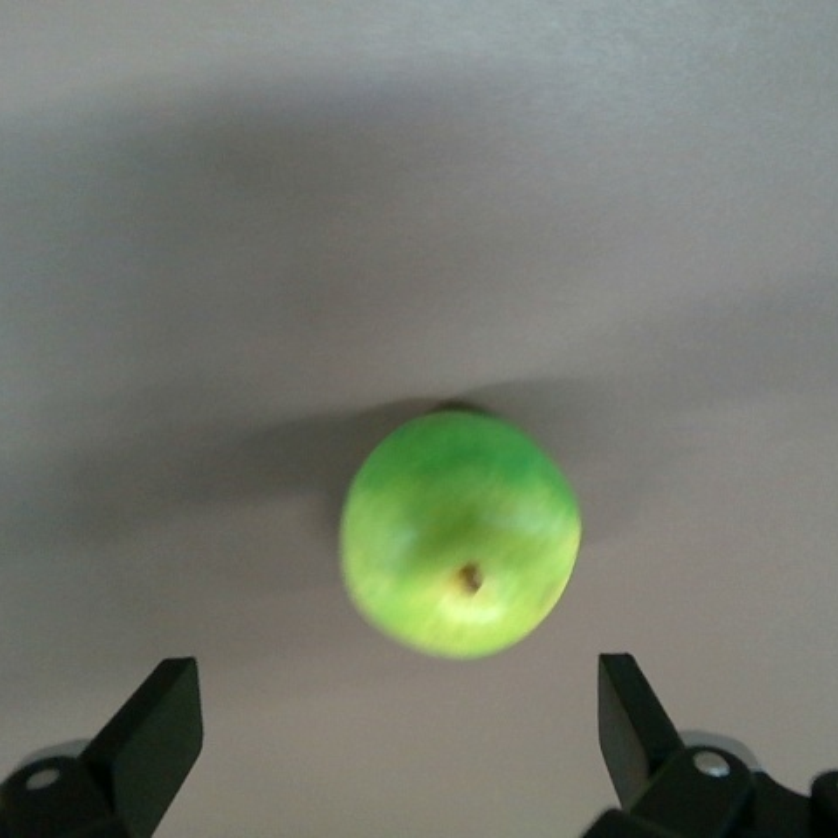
1. The apple at (x=463, y=531) width? I need it in m. Digits only.
0.078
2. Let me know the depth of the apple at (x=463, y=531). I need it in m. Digits only.
0.210
